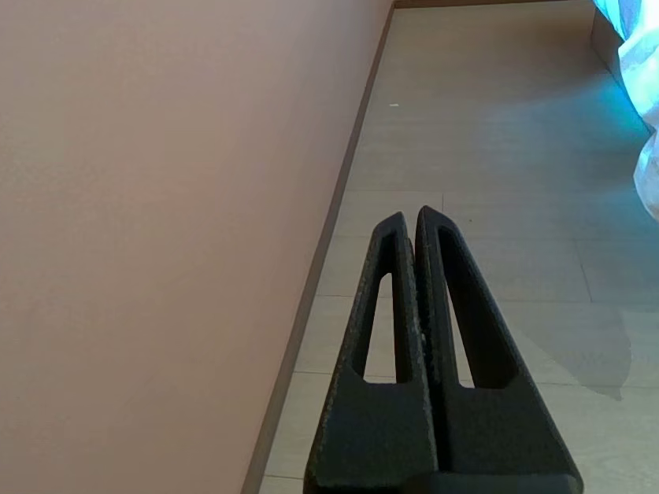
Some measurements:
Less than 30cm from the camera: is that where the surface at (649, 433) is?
No
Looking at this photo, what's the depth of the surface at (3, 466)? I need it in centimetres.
Approximately 34cm
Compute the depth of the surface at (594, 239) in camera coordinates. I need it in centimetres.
Approximately 108cm
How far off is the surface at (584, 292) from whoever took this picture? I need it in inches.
Approximately 38in
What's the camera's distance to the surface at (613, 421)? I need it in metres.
Approximately 0.76m
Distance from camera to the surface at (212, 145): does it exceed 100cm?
No
